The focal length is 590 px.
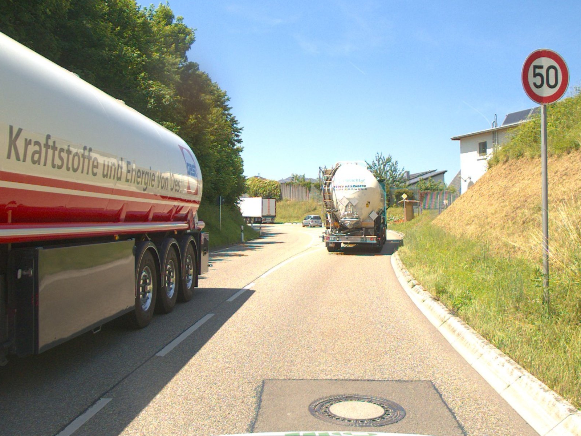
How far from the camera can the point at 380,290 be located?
12.5 meters

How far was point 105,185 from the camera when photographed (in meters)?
6.82

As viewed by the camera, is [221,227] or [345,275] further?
[221,227]

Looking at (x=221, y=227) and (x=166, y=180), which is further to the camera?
(x=221, y=227)

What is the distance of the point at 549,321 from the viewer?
5.86 metres

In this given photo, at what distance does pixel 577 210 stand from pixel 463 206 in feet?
53.0

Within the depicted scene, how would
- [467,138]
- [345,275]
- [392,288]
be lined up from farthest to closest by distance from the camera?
[467,138] > [345,275] > [392,288]

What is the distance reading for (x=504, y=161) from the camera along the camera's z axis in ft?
88.6

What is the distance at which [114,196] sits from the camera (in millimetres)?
7233

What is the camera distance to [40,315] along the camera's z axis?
5.46 meters

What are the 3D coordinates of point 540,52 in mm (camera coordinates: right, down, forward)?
(2792, -1765, 6491)

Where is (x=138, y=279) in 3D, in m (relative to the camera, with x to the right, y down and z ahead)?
(-1.99, 0.77, 7.71)

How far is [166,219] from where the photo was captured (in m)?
10.0

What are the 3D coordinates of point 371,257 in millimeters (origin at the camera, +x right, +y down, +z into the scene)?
(3284, 1524, 23696)

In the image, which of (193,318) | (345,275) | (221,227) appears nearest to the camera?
(193,318)

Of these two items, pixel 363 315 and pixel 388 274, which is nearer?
pixel 363 315

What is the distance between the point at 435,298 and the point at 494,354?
3.86 metres

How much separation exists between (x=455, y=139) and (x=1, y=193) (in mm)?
41993

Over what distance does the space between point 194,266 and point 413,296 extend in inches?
166

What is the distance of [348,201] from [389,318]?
15.6 metres

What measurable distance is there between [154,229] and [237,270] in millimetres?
8634

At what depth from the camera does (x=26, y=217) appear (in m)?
5.34

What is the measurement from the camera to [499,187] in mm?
23347
